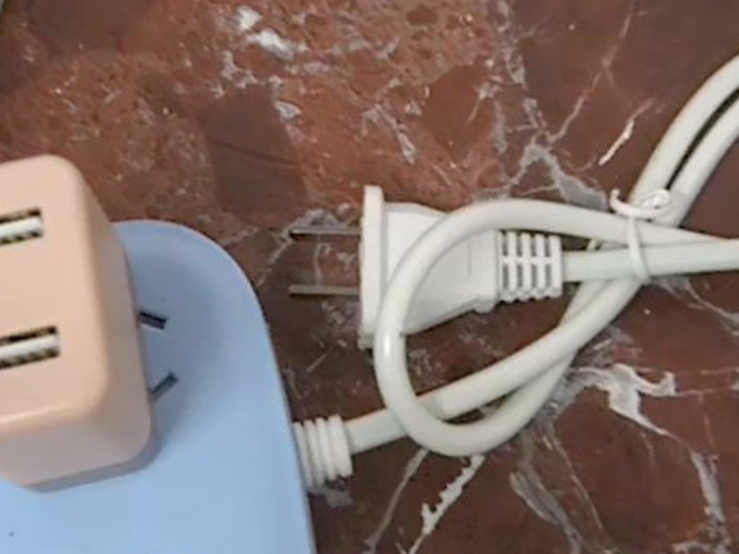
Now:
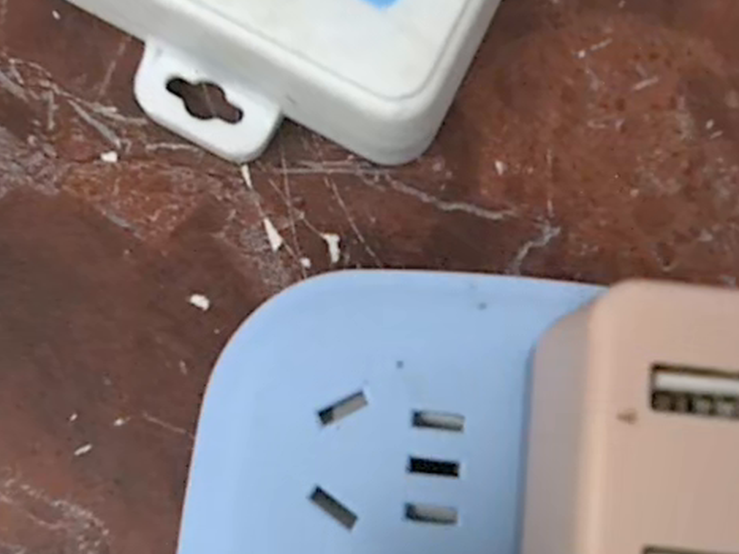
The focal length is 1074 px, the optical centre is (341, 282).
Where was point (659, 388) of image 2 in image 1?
out of view
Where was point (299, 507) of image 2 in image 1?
out of view
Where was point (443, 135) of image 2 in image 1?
out of view
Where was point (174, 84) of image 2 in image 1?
out of view
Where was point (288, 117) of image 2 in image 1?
out of view
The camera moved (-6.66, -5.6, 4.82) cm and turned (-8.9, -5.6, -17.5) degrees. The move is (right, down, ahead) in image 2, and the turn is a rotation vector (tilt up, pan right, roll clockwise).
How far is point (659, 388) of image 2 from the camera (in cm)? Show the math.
Same point in image 1: out of view, so can't triangulate
Depth by eye ≈ 11.7 cm
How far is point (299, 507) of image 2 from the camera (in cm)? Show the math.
Same point in image 1: out of view, so can't triangulate
Depth by eye ≈ 15.7 cm
